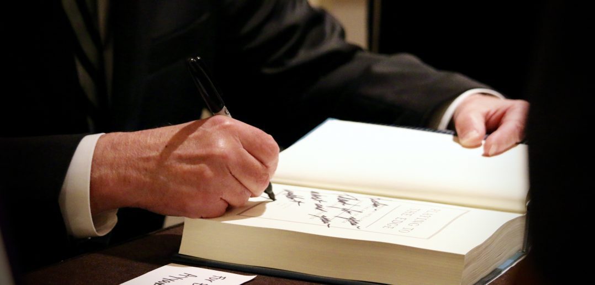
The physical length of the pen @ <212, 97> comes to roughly thirteen centimetres.
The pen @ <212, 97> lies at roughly seventy centimetres from the camera.
